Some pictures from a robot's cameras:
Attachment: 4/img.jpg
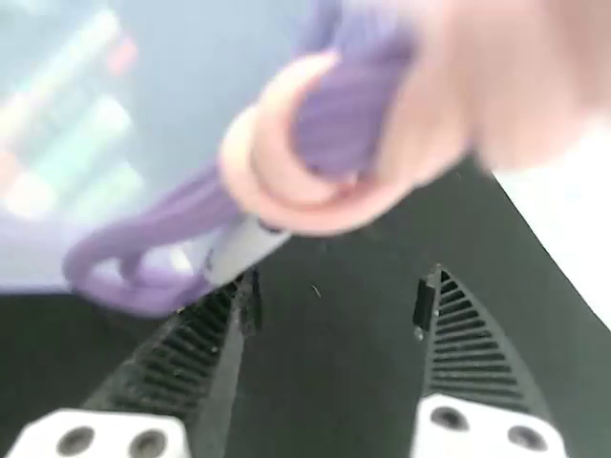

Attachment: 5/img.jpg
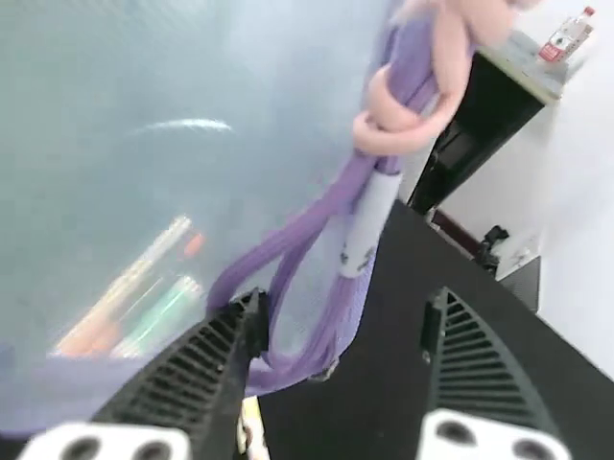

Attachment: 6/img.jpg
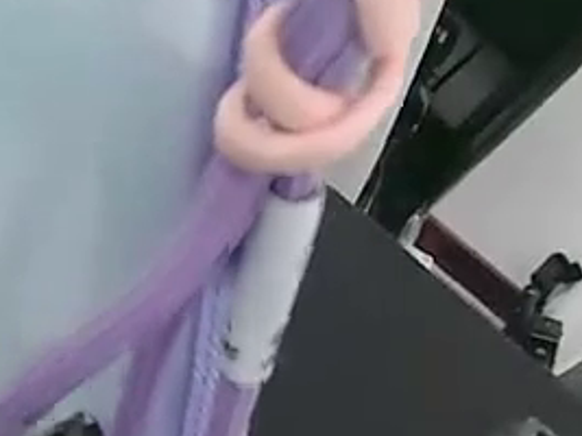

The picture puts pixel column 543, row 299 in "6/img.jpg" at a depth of 71 inches.
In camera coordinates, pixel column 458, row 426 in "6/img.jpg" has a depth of 18 inches.
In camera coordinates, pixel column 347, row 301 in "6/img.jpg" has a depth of 19 inches.
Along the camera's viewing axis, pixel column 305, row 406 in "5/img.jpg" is 12 inches out.
